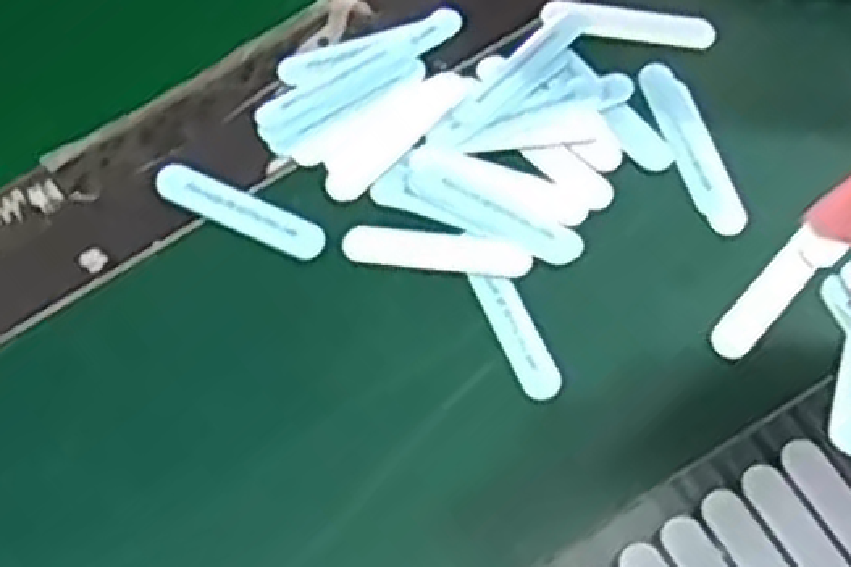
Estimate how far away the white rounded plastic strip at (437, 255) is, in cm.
32.5
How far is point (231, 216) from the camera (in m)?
0.331
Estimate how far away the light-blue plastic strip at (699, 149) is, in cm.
33.8
